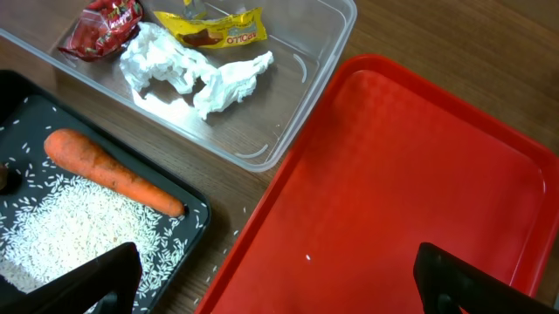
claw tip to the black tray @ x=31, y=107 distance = 37 cm
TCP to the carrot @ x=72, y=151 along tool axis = 18 cm
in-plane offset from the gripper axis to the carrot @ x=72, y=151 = left: 20 cm, down: 4 cm
